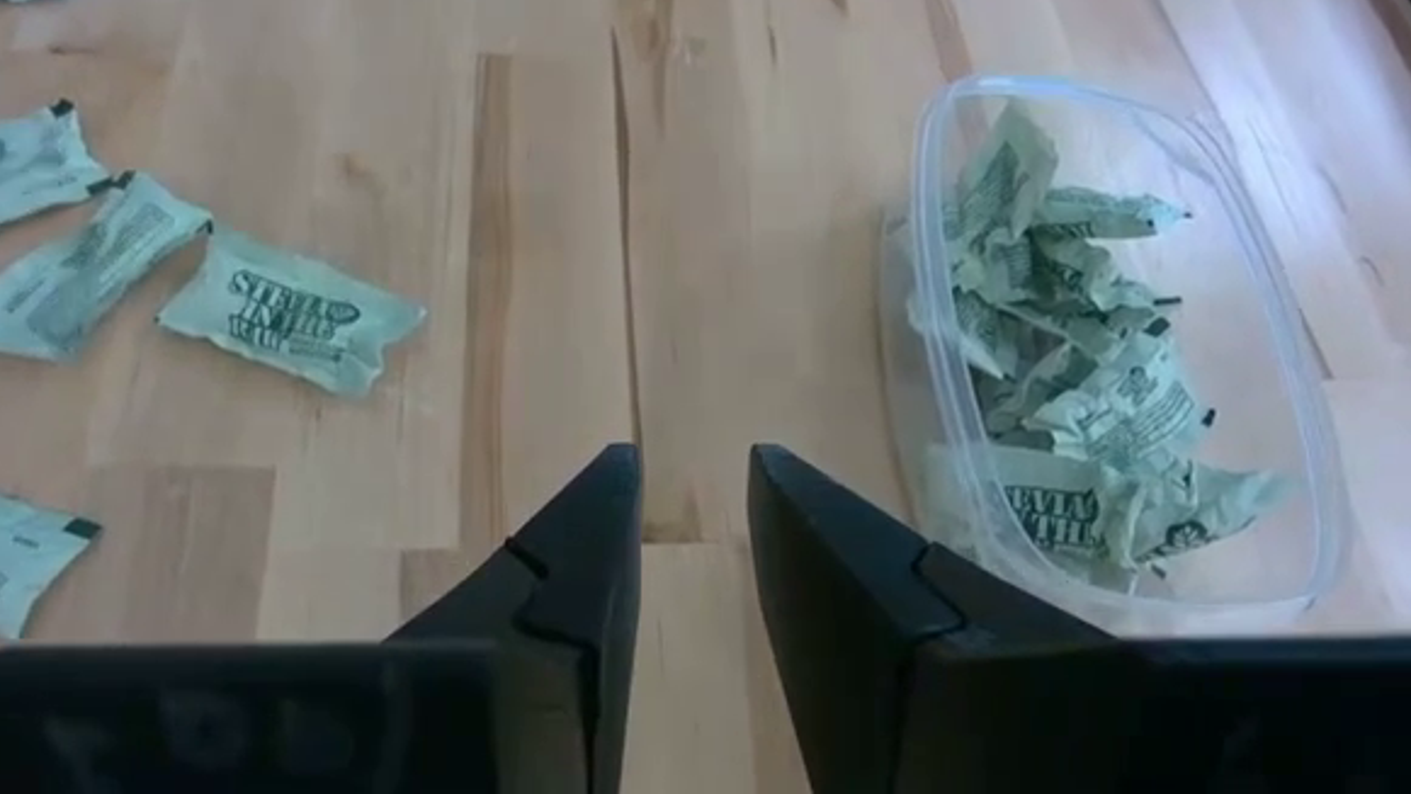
Query: From where this photo was taken, how far away is the pale sachet at (270, 304)? Measure in cm.
Result: It's 19.8cm away.
Query: How far should the jaws open to grab the pale sachet at (270, 304)? Measure in cm.
Result: Probably around 3.0cm.
Query: In the real world, how long is the pale sachet at (270, 304)? Measure in cm.
Result: Probably 5.1cm.
